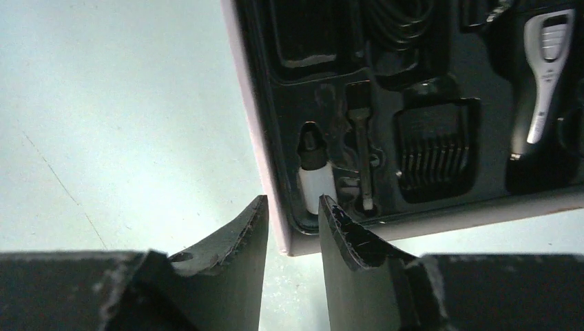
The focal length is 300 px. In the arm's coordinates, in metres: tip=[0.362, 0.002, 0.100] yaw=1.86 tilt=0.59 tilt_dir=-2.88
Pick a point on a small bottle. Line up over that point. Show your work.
Small bottle: pixel (315, 186)
Spot straight below the gripper: (292, 178)
Error right in the picture ≈ 0.014 m
Error up in the picture ≈ -0.006 m
Picture right, in the arm's axes = (cos(yaw), sin(yaw)) = (cos(1.86), sin(1.86)) = (-0.285, 0.958)
Picture up, in the arm's axes = (-sin(yaw), cos(yaw)) = (-0.958, -0.285)
Move = error right × picture right + error up × picture up = 0.014 × (-0.285, 0.958) + (-0.006) × (-0.958, -0.285) = (0.002, 0.015) m
Target = tip + move = (0.362, 0.002) + (0.002, 0.015) = (0.364, 0.017) m
Distance to move = √(0.002² + 0.015²) = 0.015 m
Lined up already (within 0.02 m)? 0.015 < 0.02, so yes
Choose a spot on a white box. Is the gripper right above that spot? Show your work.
White box: pixel (272, 172)
Spot straight below the gripper: (292, 178)
Error right in the picture ≈ -0.012 m
Error up in the picture ≈ 0.006 m
Picture right, in the arm's axes = (cos(yaw), sin(yaw)) = (cos(1.86), sin(1.86)) = (-0.285, 0.958)
Picture up, in the arm's axes = (-sin(yaw), cos(yaw)) = (-0.958, -0.285)
Move = error right × picture right + error up × picture up = -0.012 × (-0.285, 0.958) + 0.006 × (-0.958, -0.285) = (-0.002, -0.013) m
Target = tip + move = (0.362, 0.002) + (-0.002, -0.013) = (0.360, -0.011) m
Distance to move = √((-0.002)² + (-0.013)²) = 0.013 m
Lined up (within 0.02 m)? 0.013 < 0.02, so yes
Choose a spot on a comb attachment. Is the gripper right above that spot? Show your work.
Comb attachment: pixel (437, 149)
Spot straight below the gripper: (292, 178)
Error right in the picture ≈ 0.091 m
Error up in the picture ≈ 0.016 m
Picture right, in the arm's axes = (cos(yaw), sin(yaw)) = (cos(1.86), sin(1.86)) = (-0.285, 0.958)
Picture up, in the arm's axes = (-sin(yaw), cos(yaw)) = (-0.958, -0.285)
Move = error right × picture right + error up × picture up = 0.091 × (-0.285, 0.958) + 0.016 × (-0.958, -0.285) = (-0.041, 0.083) m
Target = tip + move = (0.362, 0.002) + (-0.041, 0.083) = (0.321, 0.085) m
Distance to move = √((-0.041)² + 0.083²) = 0.093 m
Lined up (within 0.02 m)? 0.093 ≥ 0.02, so no
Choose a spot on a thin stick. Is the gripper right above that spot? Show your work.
Thin stick: pixel (361, 145)
Spot straight below the gripper: (292, 178)
Error right in the picture ≈ 0.040 m
Error up in the picture ≈ 0.019 m
Picture right, in the arm's axes = (cos(yaw), sin(yaw)) = (cos(1.86), sin(1.86)) = (-0.285, 0.958)
Picture up, in the arm's axes = (-sin(yaw), cos(yaw)) = (-0.958, -0.285)
Move = error right × picture right + error up × picture up = 0.040 × (-0.285, 0.958) + 0.019 × (-0.958, -0.285) = (-0.030, 0.033) m
Target = tip + move = (0.362, 0.002) + (-0.030, 0.033) = (0.332, 0.035) m
Distance to move = √((-0.030)² + 0.033²) = 0.045 m
Lined up (within 0.02 m)? 0.045 ≥ 0.02, so no
